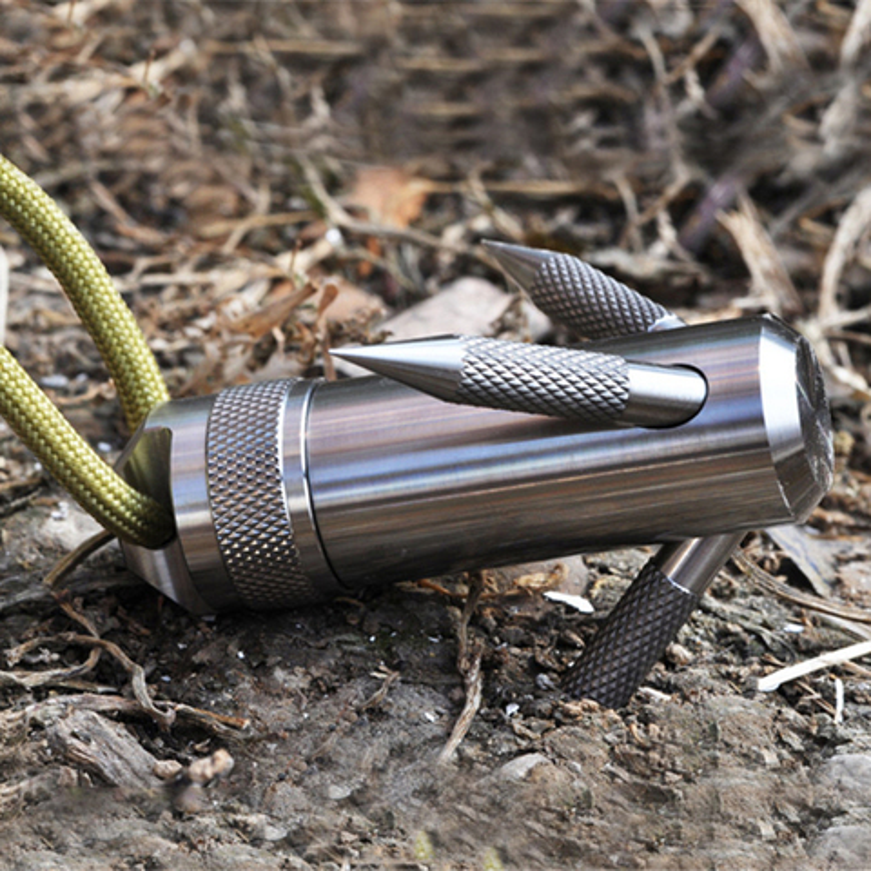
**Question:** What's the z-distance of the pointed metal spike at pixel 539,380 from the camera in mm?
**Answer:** Around 156 millimeters.

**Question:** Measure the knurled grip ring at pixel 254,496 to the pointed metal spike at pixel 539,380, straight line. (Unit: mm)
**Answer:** My estimate is 29 millimeters.

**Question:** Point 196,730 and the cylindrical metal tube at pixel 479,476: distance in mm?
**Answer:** ~34 millimeters

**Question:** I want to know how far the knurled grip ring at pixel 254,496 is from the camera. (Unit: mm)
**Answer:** I'd say 166 millimeters.

